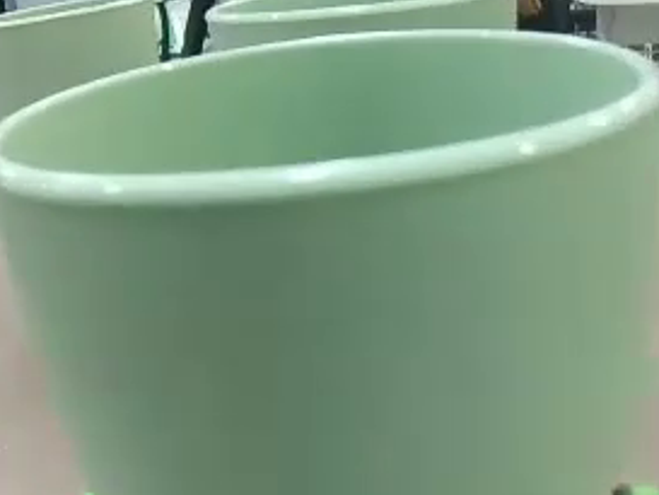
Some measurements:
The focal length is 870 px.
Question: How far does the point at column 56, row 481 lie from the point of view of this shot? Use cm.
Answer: Roughly 31 cm from the viewpoint.

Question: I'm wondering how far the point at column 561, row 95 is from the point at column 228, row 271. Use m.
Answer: roughly 0.07 m

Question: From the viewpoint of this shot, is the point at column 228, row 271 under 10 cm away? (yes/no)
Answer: yes

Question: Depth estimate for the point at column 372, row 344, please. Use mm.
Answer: 67 mm or so.

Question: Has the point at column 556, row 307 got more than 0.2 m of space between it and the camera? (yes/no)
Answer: no

